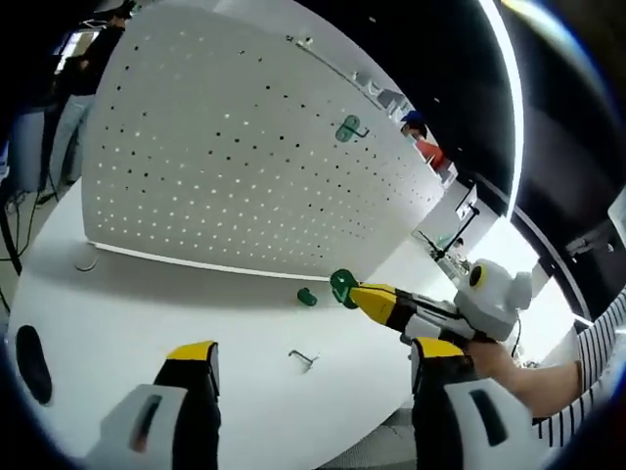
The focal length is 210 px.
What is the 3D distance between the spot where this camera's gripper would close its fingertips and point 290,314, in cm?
27.0

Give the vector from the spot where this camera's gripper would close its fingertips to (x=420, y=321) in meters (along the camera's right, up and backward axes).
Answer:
(0.094, -0.016, -0.029)

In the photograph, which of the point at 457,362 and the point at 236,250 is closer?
the point at 457,362

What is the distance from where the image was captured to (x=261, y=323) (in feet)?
1.064

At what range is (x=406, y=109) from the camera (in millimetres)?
2325

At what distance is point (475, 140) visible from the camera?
2.524m

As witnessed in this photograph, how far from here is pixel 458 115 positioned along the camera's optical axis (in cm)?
225.6

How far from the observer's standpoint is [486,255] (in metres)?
3.919

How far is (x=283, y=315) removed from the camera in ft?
1.195

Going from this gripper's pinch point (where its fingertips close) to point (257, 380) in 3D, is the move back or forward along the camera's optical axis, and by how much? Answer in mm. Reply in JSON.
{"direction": "forward", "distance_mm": 117}

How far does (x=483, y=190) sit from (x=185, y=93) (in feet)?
19.997

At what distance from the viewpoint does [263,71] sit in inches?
6.64

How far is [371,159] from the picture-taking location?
315 millimetres

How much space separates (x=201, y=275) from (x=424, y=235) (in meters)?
2.160

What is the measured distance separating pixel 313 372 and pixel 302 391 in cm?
4.3

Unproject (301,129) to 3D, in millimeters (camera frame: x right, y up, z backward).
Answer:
(-16, 151, -242)

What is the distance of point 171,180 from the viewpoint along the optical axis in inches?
8.41

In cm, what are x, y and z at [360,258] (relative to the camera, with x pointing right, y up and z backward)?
(11.9, -3.6, -52.5)

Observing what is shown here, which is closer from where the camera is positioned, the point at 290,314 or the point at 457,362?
the point at 457,362

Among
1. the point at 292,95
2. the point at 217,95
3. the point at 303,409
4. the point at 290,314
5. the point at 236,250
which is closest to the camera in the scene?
the point at 217,95

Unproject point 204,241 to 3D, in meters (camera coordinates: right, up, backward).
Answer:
(-0.177, 0.006, -0.302)

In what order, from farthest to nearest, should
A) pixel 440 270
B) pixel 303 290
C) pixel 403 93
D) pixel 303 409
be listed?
pixel 403 93 → pixel 440 270 → pixel 303 290 → pixel 303 409

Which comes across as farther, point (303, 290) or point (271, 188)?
point (303, 290)

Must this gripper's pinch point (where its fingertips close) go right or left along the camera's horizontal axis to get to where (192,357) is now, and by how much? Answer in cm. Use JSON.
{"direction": "left", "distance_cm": 5.3}

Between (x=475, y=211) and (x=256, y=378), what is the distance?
233.8cm

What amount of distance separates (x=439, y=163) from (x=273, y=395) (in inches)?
203.72

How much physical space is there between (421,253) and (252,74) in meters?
1.739
